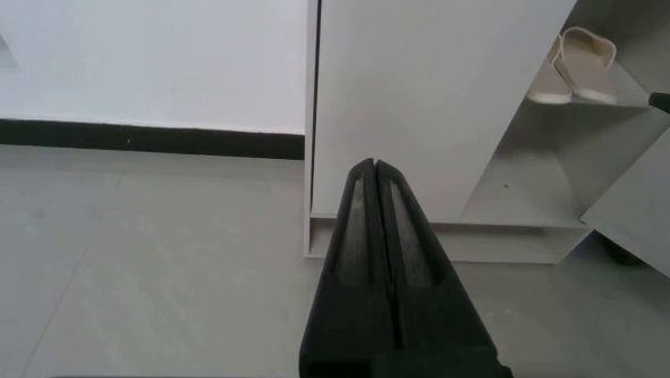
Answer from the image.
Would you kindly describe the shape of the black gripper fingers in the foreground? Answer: Long and tapered, narrowing towards the tip.
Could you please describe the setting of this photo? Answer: It is an indoor room with a pale floor and a white wall with a dark skirting board.
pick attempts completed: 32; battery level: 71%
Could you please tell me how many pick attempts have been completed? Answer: 32 pick attempts
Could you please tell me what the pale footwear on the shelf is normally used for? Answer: It is worn on the feet for walking around.
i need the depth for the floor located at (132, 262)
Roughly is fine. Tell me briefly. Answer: Approximately 0.57 m.
